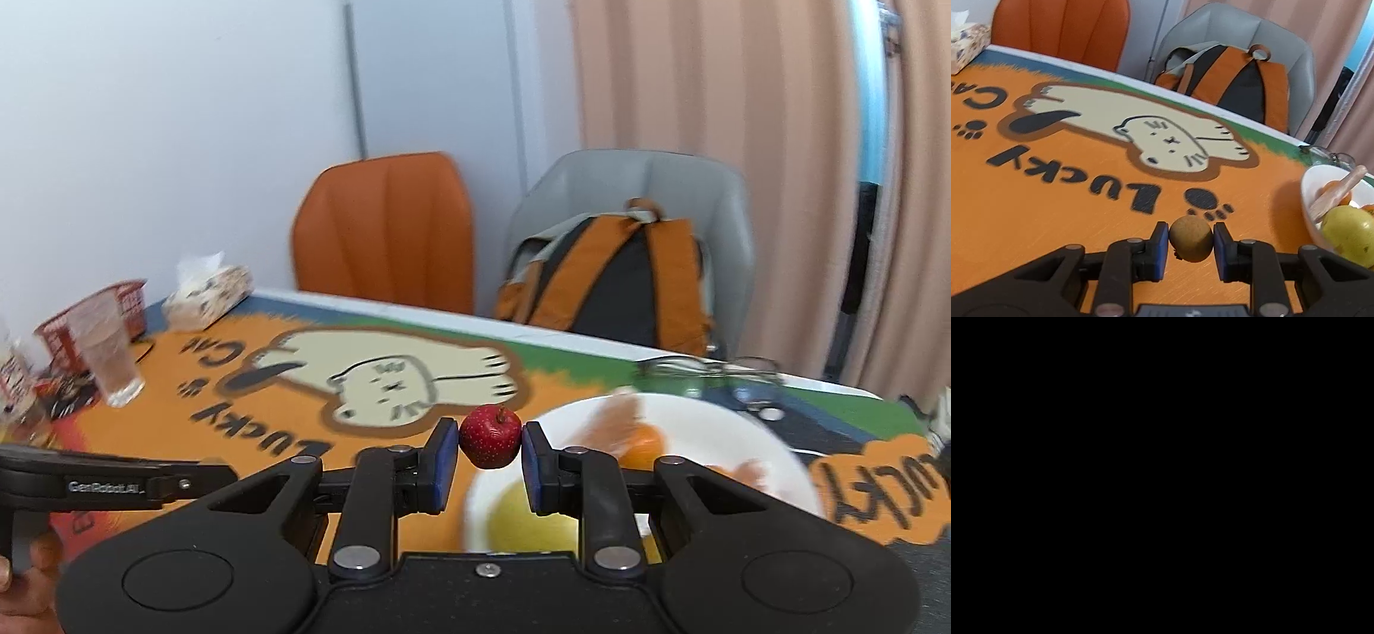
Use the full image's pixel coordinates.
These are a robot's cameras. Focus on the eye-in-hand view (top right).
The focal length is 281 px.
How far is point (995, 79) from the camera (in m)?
0.339
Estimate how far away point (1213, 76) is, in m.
0.679
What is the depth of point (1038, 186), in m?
0.229
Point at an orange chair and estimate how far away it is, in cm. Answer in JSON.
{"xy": [1063, 13], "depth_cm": 78.9}
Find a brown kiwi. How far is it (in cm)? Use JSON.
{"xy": [1191, 238], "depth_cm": 13.6}
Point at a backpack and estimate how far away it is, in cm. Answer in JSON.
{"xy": [1233, 84], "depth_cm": 68.5}
